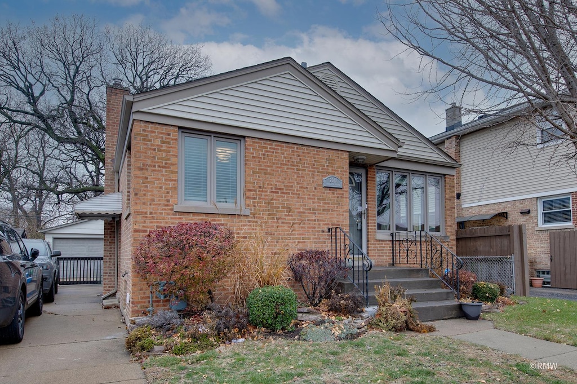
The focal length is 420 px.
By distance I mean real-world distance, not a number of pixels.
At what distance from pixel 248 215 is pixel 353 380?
4.14 metres

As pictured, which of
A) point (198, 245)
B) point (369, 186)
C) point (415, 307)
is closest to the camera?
point (198, 245)

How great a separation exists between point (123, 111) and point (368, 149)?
520 cm

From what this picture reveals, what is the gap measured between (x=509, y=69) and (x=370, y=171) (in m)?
5.91

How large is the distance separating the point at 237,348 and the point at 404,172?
23.5 feet

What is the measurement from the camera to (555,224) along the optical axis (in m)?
15.3

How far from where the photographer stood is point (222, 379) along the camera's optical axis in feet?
14.4

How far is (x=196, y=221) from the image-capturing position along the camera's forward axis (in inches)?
293

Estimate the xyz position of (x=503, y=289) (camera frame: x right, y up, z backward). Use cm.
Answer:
(510, -231, -990)

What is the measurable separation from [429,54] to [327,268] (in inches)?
153

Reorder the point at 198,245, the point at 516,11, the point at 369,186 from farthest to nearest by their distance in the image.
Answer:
1. the point at 369,186
2. the point at 198,245
3. the point at 516,11

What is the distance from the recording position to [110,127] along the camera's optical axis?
12.9 metres

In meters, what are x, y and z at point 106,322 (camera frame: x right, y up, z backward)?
(-3.36, -2.41, -7.73)

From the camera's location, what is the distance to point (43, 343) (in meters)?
6.12

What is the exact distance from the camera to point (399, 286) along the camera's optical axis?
24.6ft

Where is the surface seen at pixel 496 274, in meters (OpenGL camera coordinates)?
(5.73, -2.27, -11.52)

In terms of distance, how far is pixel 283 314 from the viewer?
6168 millimetres

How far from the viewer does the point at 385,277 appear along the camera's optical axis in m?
8.52

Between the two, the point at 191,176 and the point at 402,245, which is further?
the point at 402,245

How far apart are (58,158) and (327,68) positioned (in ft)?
68.5

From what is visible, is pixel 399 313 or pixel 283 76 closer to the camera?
pixel 399 313

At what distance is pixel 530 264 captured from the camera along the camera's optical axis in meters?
15.8
